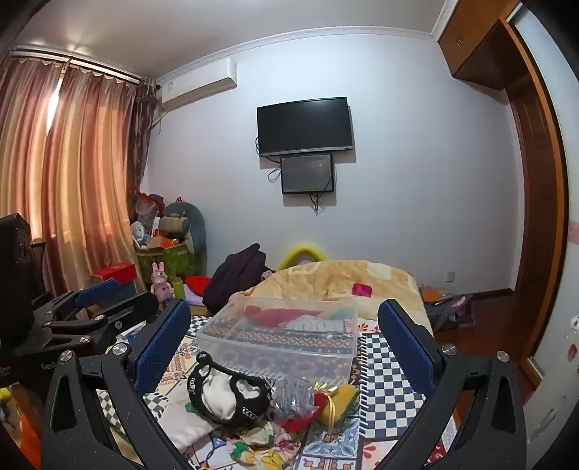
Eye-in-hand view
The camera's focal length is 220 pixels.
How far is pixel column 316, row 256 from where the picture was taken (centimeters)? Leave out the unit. 173.1
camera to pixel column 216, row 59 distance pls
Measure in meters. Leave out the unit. 1.611
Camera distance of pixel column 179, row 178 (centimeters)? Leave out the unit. 195.5
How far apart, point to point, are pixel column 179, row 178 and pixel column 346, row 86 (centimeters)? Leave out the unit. 172.0
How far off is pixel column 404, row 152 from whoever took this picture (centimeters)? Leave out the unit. 143.1
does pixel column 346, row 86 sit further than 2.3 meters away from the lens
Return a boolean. False
